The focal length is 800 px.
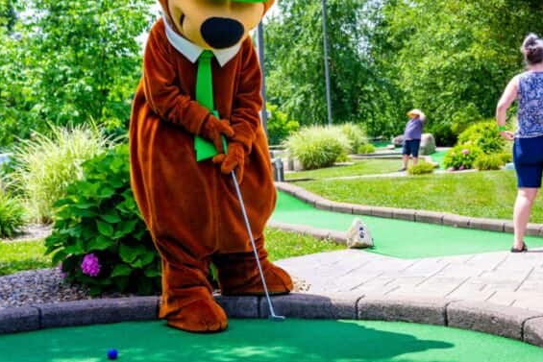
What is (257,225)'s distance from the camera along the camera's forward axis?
18.6 feet

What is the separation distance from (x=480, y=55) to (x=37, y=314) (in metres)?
17.5

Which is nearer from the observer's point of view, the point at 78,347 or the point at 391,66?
the point at 78,347

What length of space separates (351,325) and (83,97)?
45.2 feet

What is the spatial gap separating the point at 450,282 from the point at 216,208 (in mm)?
2050

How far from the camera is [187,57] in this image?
17.6ft

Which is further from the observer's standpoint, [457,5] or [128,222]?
[457,5]

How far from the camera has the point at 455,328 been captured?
16.2 feet

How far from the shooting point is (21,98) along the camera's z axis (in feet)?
61.0

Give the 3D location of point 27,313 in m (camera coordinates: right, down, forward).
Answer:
(-1.61, 0.88, 5.39)

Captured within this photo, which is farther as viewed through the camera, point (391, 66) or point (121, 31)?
point (391, 66)

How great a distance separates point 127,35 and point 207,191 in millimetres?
13645

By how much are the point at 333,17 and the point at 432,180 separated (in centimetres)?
2507

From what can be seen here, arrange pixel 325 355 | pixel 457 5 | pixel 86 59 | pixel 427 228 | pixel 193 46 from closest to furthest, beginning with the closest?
pixel 325 355 → pixel 193 46 → pixel 427 228 → pixel 86 59 → pixel 457 5

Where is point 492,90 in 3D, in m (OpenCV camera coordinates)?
(10.05, -4.11, 36.27)

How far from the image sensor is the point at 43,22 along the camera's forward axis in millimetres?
18330

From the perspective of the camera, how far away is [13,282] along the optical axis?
6.91 metres

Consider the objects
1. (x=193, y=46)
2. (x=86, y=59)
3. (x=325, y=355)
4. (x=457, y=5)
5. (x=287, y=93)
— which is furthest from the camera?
(x=287, y=93)

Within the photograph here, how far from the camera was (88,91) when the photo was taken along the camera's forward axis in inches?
690

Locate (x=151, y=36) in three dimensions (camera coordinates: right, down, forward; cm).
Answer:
(-82, -99, 552)

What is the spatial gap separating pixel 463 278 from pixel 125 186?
110 inches

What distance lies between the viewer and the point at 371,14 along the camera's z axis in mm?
42193

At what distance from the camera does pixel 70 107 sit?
57.9ft
